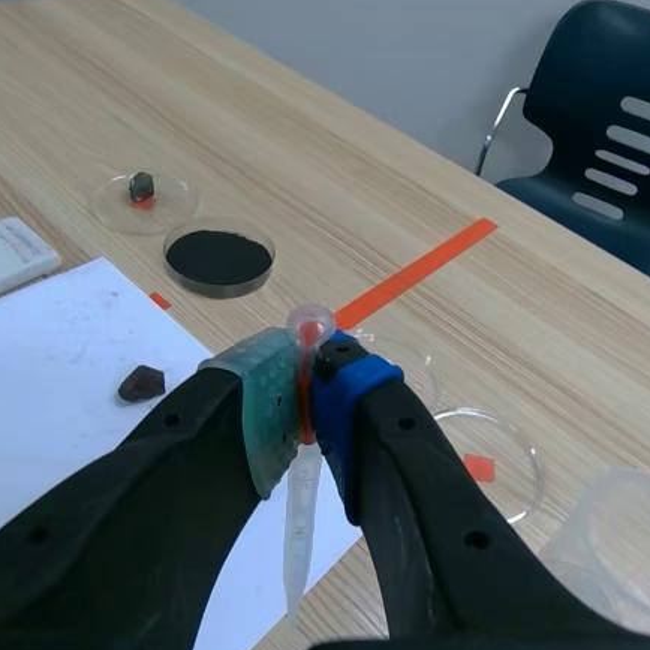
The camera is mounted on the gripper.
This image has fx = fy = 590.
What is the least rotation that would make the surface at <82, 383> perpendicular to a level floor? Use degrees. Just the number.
90
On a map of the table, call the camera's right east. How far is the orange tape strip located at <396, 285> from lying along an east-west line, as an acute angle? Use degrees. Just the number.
46
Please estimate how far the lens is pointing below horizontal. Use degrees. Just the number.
45
